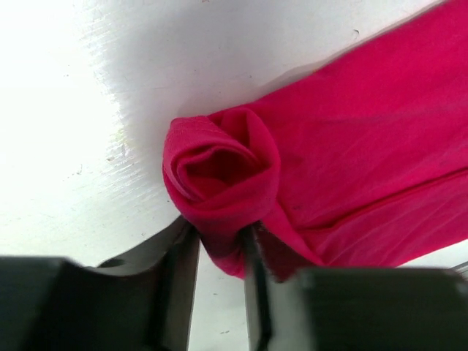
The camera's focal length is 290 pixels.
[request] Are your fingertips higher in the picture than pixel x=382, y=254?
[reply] yes
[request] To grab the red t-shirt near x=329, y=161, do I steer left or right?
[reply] right
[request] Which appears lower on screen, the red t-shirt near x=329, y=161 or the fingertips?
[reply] the fingertips
